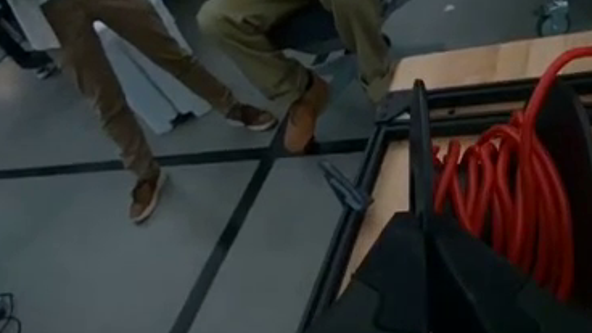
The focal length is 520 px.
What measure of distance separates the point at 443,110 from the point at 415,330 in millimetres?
622

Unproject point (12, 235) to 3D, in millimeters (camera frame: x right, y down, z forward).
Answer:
(-1280, 313, 2633)

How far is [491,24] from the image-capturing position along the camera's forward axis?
2.040m

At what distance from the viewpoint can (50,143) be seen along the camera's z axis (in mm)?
3155

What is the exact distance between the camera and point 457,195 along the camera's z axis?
0.423ft

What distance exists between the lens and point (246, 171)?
84.26 inches

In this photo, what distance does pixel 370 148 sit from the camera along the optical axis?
2.153 ft

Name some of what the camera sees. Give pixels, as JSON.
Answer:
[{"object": "black spool", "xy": [586, 209]}]

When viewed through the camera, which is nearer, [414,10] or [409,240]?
[409,240]

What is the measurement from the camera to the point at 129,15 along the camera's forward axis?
1885mm

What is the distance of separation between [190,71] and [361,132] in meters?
0.731

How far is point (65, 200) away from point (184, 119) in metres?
0.652

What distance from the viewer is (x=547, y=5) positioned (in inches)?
72.57

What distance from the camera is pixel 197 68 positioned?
7.129ft

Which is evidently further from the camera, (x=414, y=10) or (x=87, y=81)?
(x=414, y=10)

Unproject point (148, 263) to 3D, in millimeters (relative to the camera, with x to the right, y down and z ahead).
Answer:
(-523, 349, 2018)

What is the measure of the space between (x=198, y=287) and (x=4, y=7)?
262.7 centimetres

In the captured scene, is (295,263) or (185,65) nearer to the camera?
(295,263)
